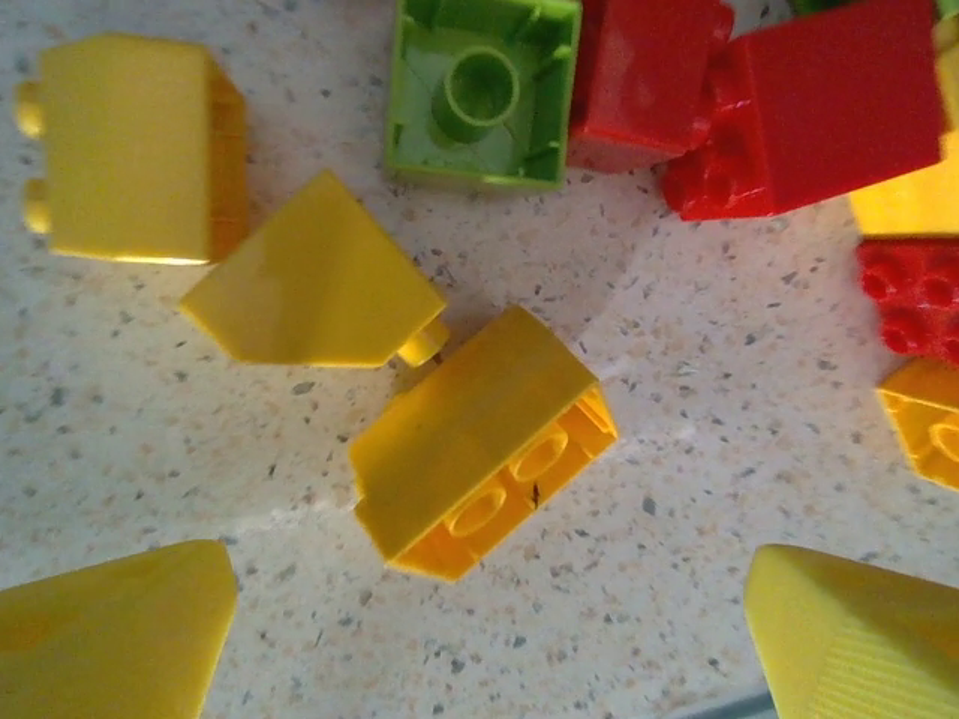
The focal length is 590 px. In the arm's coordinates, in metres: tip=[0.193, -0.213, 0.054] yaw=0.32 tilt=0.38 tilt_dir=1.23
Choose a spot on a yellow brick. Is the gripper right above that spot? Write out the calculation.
Yellow brick: at (480, 442)
Going straight down, the gripper lands at: (465, 523)
Error right in the picture ≈ 0.001 m
Error up in the picture ≈ 0.018 m
Picture right, in the arm's axes = (cos(yaw), sin(yaw)) = (cos(0.32), sin(0.32)) = (0.949, 0.315)
Picture up, in the arm's axes = (-sin(yaw), cos(yaw)) = (-0.315, 0.949)
Move = error right × picture right + error up × picture up = 0.001 × (0.949, 0.315) + 0.018 × (-0.315, 0.949) = (-0.005, 0.017) m
Goal = tip + move = (0.193, -0.213) + (-0.005, 0.017) = (0.188, -0.196) m
Length of the move = √((-0.005)² + 0.017²) = 0.018 m
Lined up (within 0.02 m)? 0.018 < 0.02, so yes
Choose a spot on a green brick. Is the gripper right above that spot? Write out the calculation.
Green brick: at (480, 90)
Going straight down, the gripper lands at: (465, 523)
Error right in the picture ≈ 0.005 m
Error up in the picture ≈ 0.079 m
Picture right, in the arm's axes = (cos(yaw), sin(yaw)) = (cos(0.32), sin(0.32)) = (0.949, 0.315)
Picture up, in the arm's axes = (-sin(yaw), cos(yaw)) = (-0.315, 0.949)
Move = error right × picture right + error up × picture up = 0.005 × (0.949, 0.315) + 0.079 × (-0.315, 0.949) = (-0.020, 0.077) m
Goal = tip + move = (0.193, -0.213) + (-0.020, 0.077) = (0.173, -0.136) m
Length of the move = √((-0.020)² + 0.077²) = 0.080 m
Lined up (within 0.02 m)? 0.080 ≥ 0.02, so no
